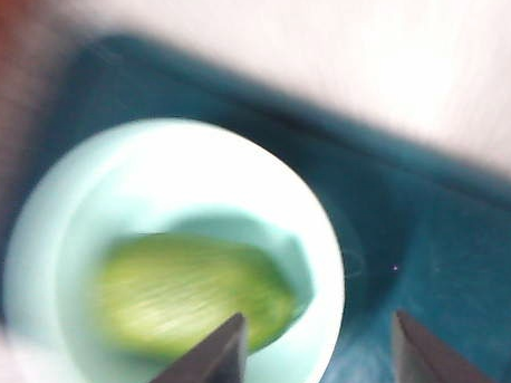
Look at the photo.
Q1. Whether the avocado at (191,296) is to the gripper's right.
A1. no

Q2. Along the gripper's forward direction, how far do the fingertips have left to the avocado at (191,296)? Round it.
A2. Approx. 0.05 meters.

